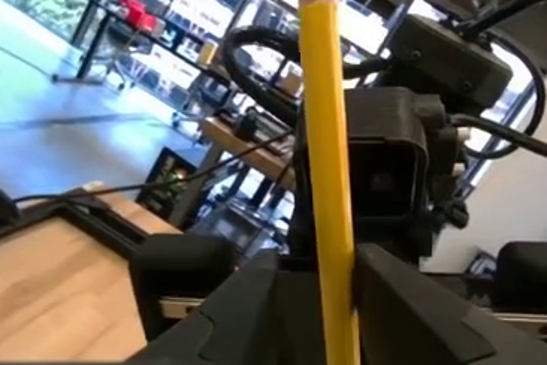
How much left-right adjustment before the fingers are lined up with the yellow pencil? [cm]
right 0.1 cm
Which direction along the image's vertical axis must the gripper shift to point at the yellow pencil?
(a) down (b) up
(b)
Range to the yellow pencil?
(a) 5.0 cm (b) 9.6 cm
(b)
